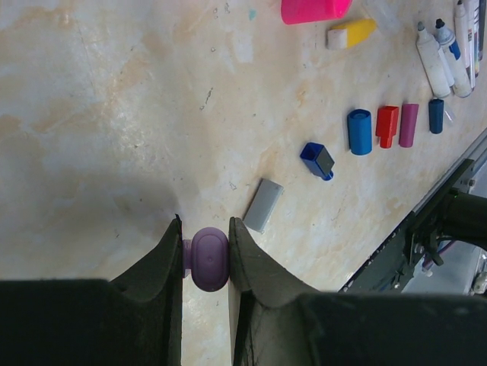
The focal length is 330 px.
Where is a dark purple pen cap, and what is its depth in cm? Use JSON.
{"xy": [207, 248], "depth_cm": 12.1}
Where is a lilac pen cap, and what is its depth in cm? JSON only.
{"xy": [409, 108], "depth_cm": 29.0}
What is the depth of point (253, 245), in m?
0.109
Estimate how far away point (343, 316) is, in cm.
3.3
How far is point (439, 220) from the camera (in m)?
0.424
